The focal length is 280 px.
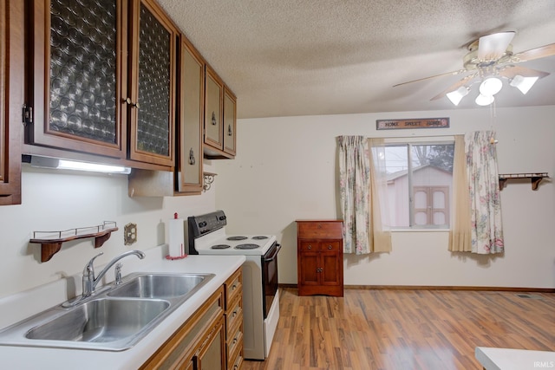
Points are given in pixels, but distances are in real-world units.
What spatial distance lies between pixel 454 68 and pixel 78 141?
9.03ft

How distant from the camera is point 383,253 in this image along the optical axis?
12.6 ft

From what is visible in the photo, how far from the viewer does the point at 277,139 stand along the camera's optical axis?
4.04 meters

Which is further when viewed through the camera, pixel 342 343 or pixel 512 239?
pixel 512 239

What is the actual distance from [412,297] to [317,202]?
1672mm

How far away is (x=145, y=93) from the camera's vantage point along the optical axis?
1.40m

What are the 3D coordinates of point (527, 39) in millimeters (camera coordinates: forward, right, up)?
(1953, 1725, 1004)

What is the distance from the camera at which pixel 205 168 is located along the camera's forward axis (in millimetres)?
3420

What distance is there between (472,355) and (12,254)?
307cm

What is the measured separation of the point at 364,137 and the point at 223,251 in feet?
8.28

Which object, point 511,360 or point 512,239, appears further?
point 512,239

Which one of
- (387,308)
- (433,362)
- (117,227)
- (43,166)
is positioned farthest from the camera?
(387,308)

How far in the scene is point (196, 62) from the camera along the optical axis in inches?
80.0

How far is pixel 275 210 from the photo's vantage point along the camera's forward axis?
13.2ft

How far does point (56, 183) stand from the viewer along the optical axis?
1.28 meters

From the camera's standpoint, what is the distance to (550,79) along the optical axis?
2.72m

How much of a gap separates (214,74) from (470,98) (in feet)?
9.61

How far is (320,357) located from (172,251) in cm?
147

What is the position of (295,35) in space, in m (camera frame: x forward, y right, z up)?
(1.87, 0.12, 0.99)

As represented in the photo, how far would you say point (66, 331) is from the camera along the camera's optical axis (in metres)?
1.16

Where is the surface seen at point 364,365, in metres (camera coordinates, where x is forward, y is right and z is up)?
(2.20, 0.68, -1.40)

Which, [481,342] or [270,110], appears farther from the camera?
[270,110]

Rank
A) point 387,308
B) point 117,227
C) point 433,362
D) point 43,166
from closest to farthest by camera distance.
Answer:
point 43,166
point 117,227
point 433,362
point 387,308
